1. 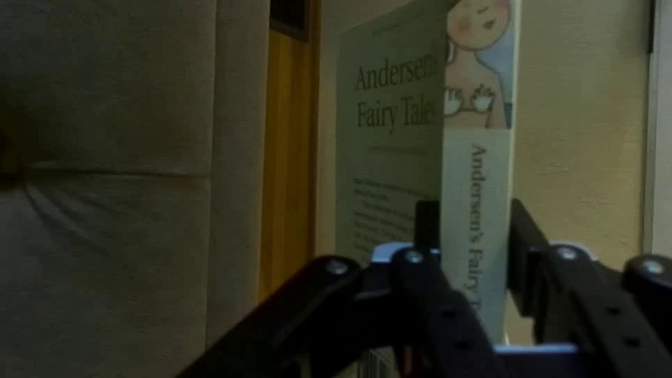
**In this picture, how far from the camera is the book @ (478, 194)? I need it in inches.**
5.7

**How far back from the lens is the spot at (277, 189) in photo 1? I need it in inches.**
60.4

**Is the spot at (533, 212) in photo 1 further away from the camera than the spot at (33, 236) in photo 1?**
Yes

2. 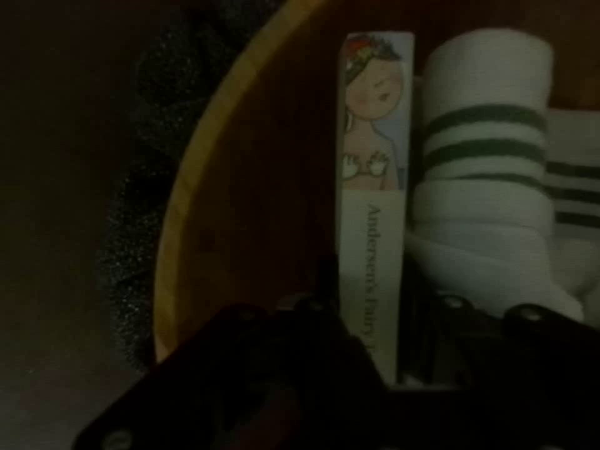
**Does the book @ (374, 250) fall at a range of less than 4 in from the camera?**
No

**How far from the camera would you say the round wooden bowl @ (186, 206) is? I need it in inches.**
5.3

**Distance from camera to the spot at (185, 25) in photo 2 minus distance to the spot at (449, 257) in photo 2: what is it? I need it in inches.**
2.5

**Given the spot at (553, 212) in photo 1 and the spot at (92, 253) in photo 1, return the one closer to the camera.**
spot at (92, 253) in photo 1

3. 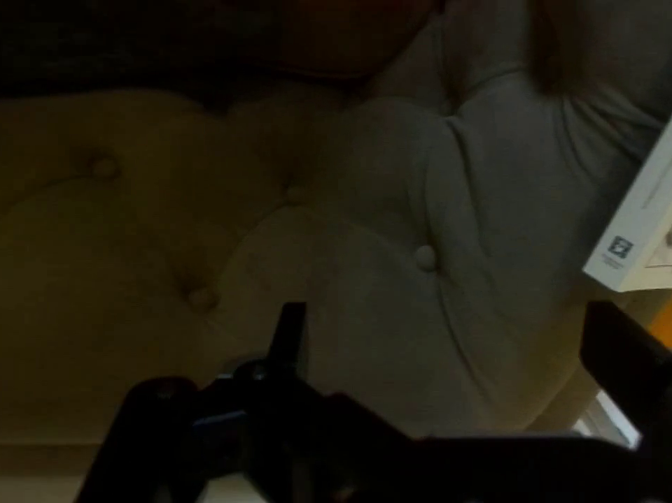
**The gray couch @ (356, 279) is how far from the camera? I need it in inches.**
15.9

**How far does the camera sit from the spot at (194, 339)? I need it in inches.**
14.7

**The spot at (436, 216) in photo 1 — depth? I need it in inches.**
5.9

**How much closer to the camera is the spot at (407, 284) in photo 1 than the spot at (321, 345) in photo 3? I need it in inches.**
10.4

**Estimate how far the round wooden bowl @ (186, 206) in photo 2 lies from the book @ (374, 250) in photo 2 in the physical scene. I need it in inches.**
2.3

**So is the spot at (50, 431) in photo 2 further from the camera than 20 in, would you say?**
No

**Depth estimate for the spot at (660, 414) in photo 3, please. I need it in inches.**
3.6

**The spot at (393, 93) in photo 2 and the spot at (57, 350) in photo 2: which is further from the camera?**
spot at (57, 350) in photo 2

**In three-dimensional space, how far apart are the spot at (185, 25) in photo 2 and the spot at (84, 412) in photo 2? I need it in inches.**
10.2

